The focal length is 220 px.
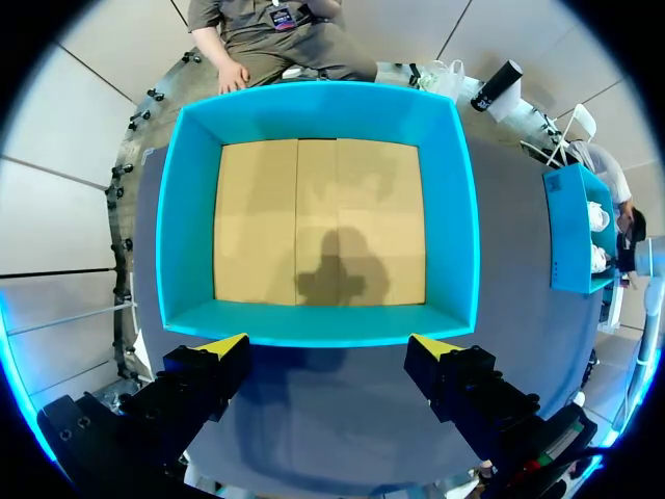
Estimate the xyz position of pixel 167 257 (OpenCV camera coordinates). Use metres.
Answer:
(-0.201, 0.004, 0.217)

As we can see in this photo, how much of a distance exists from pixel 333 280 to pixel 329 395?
0.22 metres

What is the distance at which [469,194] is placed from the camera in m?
0.21

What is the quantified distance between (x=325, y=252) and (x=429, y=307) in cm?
18.6

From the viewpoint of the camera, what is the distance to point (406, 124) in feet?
0.91

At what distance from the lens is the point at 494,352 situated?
0.35m

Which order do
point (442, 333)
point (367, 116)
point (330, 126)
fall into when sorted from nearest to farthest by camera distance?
point (442, 333)
point (367, 116)
point (330, 126)

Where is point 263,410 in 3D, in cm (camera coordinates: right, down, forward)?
(-13.4, 30.9, 34.2)

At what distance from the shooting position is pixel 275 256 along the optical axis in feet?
1.11

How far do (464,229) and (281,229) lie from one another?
0.26 meters

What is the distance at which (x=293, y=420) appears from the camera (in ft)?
1.12

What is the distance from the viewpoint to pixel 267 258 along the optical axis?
1.108ft

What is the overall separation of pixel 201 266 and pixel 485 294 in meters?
0.51

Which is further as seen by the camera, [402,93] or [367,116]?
[367,116]

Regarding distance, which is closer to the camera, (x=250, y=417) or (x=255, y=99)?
(x=255, y=99)

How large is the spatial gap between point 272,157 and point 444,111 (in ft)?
0.91

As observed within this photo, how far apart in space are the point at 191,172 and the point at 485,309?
56.4 centimetres

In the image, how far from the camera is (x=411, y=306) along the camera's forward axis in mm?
327

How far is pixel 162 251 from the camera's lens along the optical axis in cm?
20.7

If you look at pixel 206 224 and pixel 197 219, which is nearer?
pixel 197 219

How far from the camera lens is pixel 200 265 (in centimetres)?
29.7

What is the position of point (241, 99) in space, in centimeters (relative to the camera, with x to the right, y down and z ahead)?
(-11.6, -20.2, 21.6)

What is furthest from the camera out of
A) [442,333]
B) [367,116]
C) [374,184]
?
[374,184]
